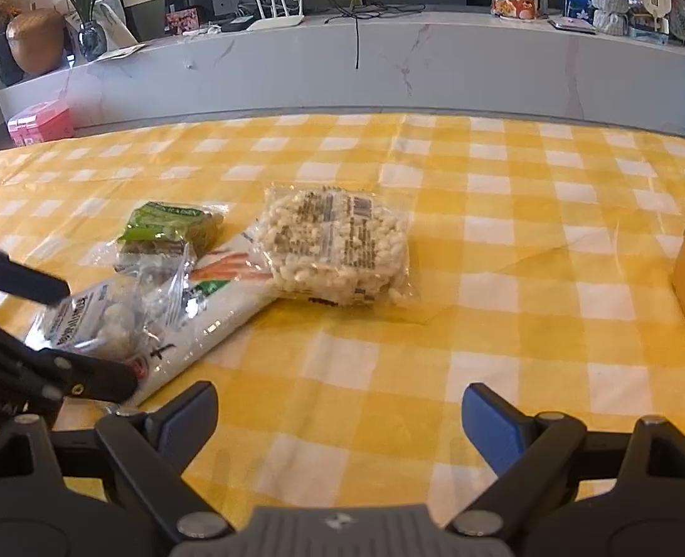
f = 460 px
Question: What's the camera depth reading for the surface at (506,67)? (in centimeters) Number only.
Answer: 133.0

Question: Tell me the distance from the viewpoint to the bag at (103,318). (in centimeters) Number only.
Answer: 20.3

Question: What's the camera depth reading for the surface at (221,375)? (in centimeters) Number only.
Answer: 20.7

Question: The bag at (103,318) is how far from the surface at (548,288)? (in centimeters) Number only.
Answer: 22.2

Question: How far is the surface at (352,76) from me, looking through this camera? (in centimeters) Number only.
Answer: 147.7

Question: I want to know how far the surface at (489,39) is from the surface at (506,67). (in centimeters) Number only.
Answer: 10.5

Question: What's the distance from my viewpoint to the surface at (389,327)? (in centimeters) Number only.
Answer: 22.0

